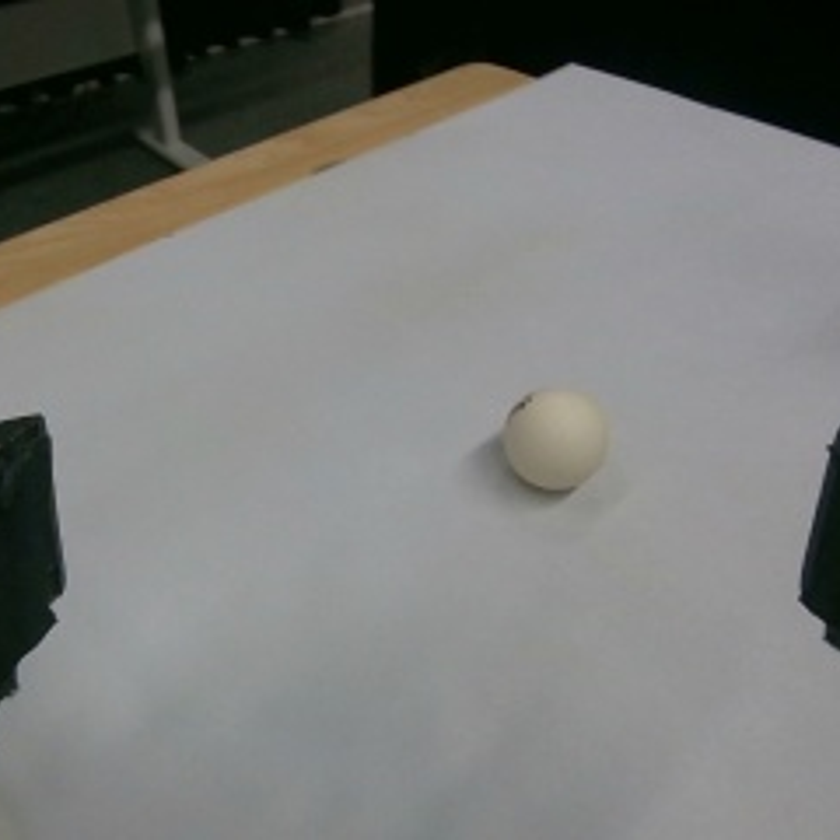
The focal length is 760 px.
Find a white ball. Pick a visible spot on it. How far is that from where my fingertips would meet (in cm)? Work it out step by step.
Where the fingertips would meet: pixel (425, 470), depth: about 11.4 cm
White ball: pixel (558, 421), depth: about 28.1 cm
Ahead = object depth - fingertip depth = 28.1 - 11.4 = 16.7 cm
Right of the fingertips: about 6.3 cm
Down from the fingertips: about -0.7 cm
Distance = sqrt(ahead^2 + right^2 + down^2) = sqrt(16.7^2 + 6.3^2 + (-0.7)^2) = 17.9 cm
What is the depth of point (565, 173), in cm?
49.7
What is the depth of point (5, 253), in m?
0.460
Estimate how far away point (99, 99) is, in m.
2.103
